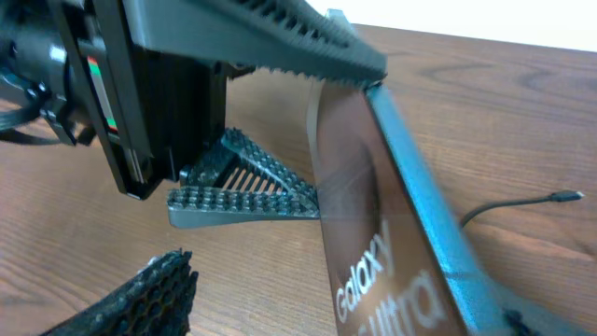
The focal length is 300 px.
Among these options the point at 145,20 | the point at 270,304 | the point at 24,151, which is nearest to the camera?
the point at 145,20

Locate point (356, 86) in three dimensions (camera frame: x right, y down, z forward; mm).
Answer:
(21, -28, 105)

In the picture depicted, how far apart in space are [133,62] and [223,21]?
0.108ft

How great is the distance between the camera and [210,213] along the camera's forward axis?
149mm

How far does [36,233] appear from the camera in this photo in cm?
34.3

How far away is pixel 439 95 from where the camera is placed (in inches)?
16.54

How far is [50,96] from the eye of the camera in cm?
12.1

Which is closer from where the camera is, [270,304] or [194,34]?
[194,34]

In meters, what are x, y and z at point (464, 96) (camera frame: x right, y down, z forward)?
(0.234, -0.097, 0.418)

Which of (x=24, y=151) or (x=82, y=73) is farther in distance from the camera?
(x=24, y=151)

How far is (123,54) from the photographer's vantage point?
8.9cm

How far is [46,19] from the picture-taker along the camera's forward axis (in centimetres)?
11.3

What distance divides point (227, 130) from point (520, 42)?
51.4cm

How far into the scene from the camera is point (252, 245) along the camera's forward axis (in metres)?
0.321

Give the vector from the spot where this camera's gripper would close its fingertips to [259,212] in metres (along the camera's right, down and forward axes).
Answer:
(-0.018, -0.012, 0.058)

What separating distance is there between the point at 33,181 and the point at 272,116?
31.8 cm

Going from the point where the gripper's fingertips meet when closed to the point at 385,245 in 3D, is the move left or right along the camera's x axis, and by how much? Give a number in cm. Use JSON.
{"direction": "right", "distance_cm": 2.6}

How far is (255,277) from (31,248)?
256mm

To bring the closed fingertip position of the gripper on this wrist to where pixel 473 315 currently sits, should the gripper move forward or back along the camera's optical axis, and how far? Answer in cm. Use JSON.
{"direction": "back", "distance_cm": 4.0}

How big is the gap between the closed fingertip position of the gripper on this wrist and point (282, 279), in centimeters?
22.1

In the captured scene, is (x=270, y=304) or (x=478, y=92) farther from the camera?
(x=478, y=92)

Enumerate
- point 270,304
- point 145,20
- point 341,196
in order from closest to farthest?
point 145,20, point 341,196, point 270,304

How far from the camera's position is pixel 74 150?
15.93 inches

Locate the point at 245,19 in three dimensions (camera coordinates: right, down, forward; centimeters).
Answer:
(-1.3, -3.9, 8.1)

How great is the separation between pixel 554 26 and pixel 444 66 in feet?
0.545

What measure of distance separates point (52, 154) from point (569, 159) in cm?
65.3

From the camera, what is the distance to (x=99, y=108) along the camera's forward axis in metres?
0.109
